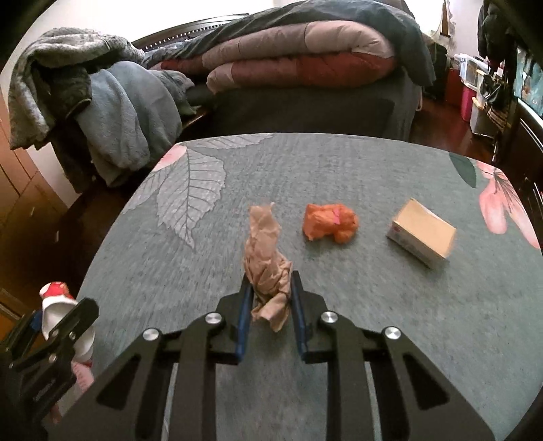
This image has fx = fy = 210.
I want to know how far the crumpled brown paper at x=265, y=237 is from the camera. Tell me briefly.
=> 10.5 centimetres, roughly.
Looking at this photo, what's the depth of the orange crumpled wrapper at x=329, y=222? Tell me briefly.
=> About 14.4 centimetres from the camera.
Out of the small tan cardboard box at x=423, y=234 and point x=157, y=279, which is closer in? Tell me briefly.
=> The small tan cardboard box at x=423, y=234 is nearer the lens.
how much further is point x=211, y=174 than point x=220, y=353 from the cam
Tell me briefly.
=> By about 17.8 centimetres.
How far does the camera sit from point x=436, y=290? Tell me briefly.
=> Estimated at 11.3 centimetres.
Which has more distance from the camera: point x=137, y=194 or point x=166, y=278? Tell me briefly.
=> That's point x=137, y=194.
